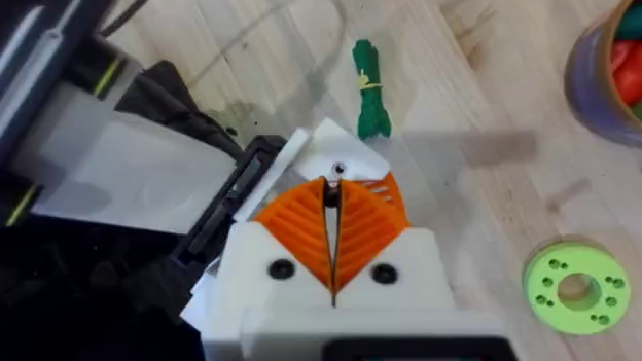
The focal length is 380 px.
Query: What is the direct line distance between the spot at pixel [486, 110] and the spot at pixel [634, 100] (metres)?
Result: 0.117 m
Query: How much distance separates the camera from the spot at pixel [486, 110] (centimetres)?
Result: 38.2 cm
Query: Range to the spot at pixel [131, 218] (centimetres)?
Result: 20.6 cm
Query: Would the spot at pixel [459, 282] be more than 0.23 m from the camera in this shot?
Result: yes
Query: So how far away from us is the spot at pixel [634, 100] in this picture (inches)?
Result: 12.2 in
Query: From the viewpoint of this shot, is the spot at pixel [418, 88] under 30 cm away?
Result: no
